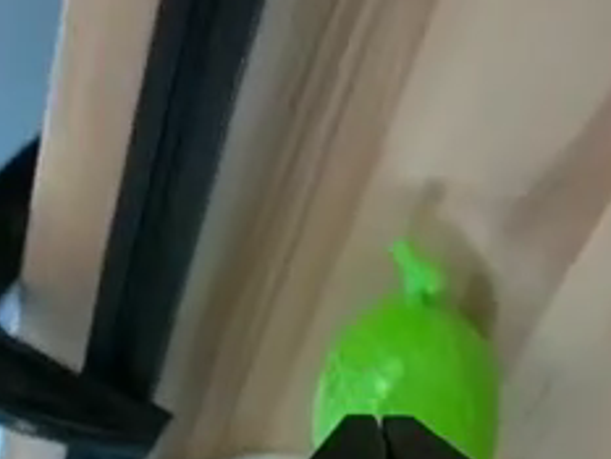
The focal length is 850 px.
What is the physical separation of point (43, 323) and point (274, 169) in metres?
0.082

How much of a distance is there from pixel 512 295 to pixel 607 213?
32 millimetres

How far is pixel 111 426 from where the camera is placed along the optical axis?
0.748 feet

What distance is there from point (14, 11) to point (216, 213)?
90.7cm

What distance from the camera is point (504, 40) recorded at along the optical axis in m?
0.195

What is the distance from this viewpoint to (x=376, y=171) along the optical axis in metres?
0.213

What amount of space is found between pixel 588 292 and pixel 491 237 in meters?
0.030

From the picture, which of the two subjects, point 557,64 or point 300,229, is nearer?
point 557,64

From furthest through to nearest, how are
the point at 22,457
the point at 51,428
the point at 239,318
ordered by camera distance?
the point at 22,457
the point at 239,318
the point at 51,428

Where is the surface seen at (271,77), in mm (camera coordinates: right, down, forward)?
(-8, -36, 206)

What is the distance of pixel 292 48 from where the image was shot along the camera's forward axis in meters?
0.202

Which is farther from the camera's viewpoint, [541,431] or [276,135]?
[541,431]

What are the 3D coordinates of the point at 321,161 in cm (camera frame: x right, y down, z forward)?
(0.4, -1.6, 21.4)

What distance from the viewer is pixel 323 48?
0.661ft

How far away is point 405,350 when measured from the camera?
208 mm

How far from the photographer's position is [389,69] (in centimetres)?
20.1

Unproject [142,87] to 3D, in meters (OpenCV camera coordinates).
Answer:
(-0.037, -0.032, 0.199)

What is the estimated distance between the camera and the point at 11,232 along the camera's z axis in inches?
9.31

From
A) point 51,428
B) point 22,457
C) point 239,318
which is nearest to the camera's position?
point 51,428

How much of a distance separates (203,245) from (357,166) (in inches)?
1.89

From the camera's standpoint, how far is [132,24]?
0.200 meters

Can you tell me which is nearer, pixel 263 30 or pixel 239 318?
pixel 263 30

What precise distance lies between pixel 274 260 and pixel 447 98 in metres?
0.063
